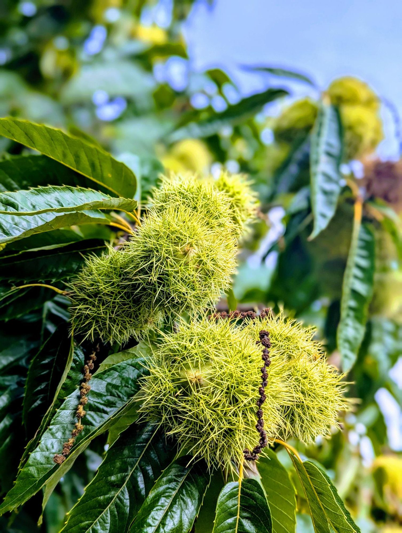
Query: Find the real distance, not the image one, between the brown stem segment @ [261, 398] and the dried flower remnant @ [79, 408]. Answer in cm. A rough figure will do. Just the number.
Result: 8
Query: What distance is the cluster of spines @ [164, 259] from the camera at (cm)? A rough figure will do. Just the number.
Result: 30
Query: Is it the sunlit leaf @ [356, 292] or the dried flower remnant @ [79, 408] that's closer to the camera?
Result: dried flower remnant
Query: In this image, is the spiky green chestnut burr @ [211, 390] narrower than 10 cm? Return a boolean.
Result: true
